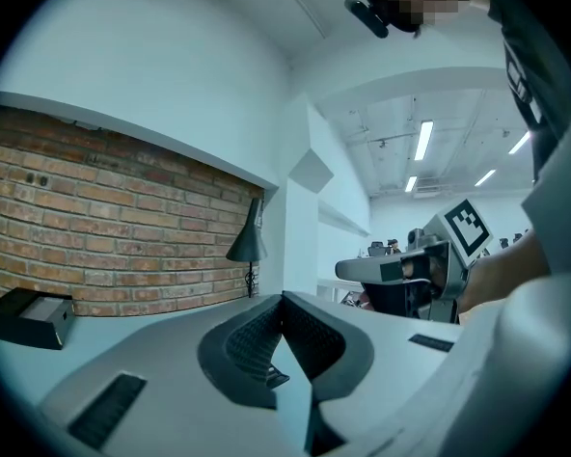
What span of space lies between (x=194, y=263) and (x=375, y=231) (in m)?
5.60

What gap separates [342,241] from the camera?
243.2cm

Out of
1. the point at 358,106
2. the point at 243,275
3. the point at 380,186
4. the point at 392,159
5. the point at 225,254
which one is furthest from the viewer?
the point at 380,186

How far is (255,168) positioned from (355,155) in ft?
10.33

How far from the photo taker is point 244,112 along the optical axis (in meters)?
0.62

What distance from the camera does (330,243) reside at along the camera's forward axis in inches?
76.00

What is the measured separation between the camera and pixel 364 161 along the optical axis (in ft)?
10.17

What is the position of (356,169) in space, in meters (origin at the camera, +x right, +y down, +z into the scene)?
(1.734, -1.434, 3.185)

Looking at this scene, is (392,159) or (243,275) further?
(392,159)

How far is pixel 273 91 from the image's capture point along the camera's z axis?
807 millimetres

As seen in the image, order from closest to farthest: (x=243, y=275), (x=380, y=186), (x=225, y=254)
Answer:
(x=225, y=254) < (x=243, y=275) < (x=380, y=186)

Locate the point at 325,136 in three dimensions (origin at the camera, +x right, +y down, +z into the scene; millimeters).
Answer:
(299, -679, 942)

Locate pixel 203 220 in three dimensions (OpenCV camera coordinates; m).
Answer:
(-0.372, -0.035, 0.601)

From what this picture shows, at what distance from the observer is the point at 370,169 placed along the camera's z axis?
3411 mm

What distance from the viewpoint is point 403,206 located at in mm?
4349

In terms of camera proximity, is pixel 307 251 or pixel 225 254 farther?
pixel 307 251

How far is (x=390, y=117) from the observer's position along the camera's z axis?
173.9cm

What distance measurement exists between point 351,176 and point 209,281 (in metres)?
2.83

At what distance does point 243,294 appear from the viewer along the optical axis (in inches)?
30.11

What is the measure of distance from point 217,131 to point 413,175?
16.082 ft

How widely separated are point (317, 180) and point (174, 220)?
0.90 metres

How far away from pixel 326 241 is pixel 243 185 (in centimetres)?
136.5

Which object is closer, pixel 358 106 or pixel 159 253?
pixel 159 253
